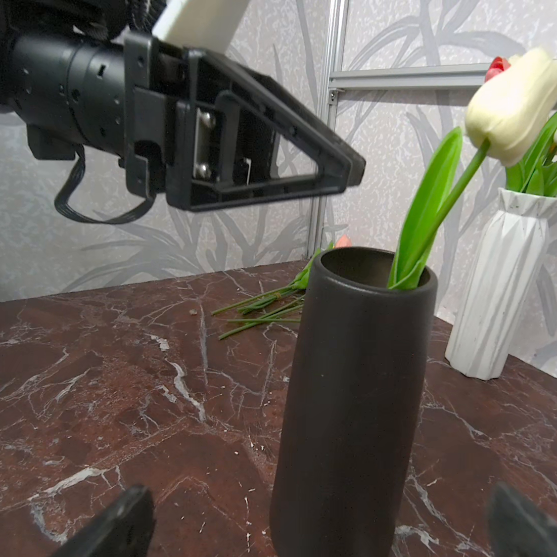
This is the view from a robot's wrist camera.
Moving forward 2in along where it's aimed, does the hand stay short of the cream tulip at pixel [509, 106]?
Yes
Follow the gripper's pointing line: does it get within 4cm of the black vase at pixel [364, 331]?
Yes
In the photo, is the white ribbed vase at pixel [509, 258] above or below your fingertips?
Above
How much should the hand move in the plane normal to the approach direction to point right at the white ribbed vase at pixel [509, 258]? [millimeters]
Right by 246mm, down by 54mm
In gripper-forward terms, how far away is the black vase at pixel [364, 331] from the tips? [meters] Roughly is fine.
Approximately 0.08m
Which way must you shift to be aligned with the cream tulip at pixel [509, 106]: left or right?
Right
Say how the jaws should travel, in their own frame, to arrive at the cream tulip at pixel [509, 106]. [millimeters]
Right by 85mm, up by 94mm, forward by 106mm
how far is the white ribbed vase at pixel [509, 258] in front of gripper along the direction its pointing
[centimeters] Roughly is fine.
Approximately 34cm
